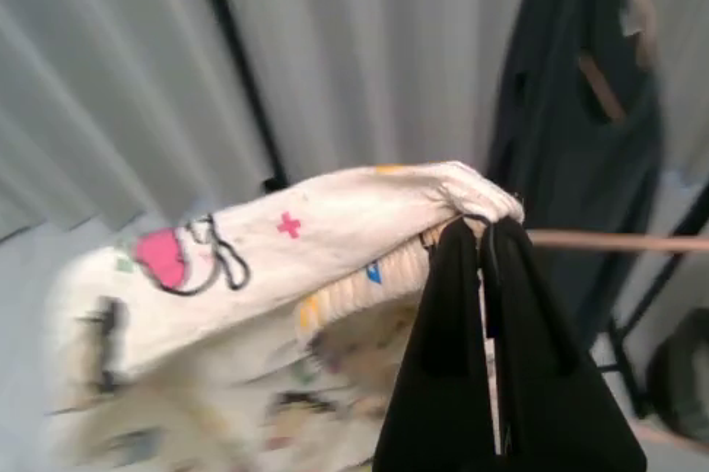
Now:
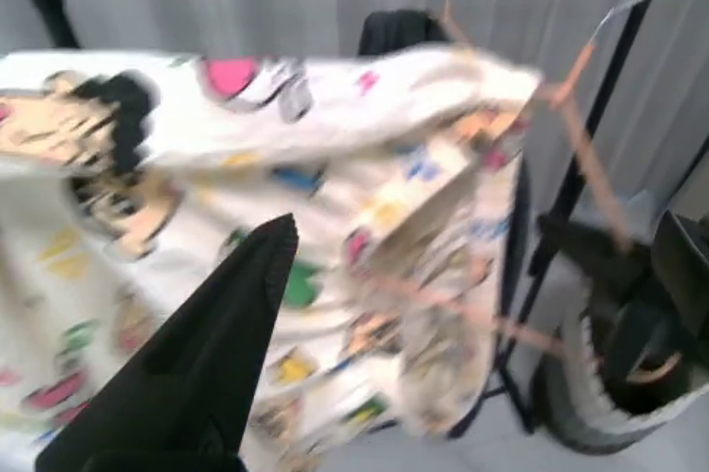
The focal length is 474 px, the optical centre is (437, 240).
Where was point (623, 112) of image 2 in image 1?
out of view
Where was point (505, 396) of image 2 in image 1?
[617, 375]
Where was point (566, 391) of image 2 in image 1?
[693, 384]
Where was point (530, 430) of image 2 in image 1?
[641, 415]
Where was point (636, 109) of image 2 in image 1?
out of view
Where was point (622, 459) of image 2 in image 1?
out of view
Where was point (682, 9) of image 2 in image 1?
out of view
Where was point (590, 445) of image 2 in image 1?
out of view
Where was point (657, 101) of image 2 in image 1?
out of view
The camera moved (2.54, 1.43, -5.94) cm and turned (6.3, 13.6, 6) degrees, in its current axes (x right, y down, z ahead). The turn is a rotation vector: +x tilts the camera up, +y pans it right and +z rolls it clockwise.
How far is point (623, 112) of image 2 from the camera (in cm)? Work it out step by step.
In image 1: out of view, so can't triangulate
Depth: about 164.2 cm
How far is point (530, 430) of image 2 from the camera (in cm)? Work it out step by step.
In image 1: (641, 415)
Lens distortion: small
Without the rotation = (641, 415) rotated by (-6.3, -13.6, -6) degrees = (543, 445)
Parallax in y = 445 - 430 = 15 px
Pixels from centre = 445 - 240 = 205 px
Depth = (focal length * move down - pixels from centre * move ahead) / parallax = (474 * 1.43 - 205 * (-5.94)) / 15 = (677.82 - (-1217.7)) / 15 = 1895.52 / 15 = 126.4 cm
